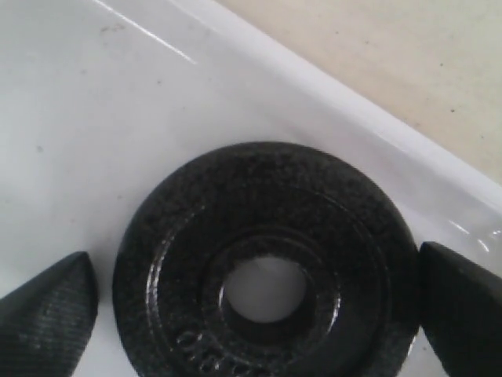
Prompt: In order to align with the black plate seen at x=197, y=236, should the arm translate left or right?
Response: left

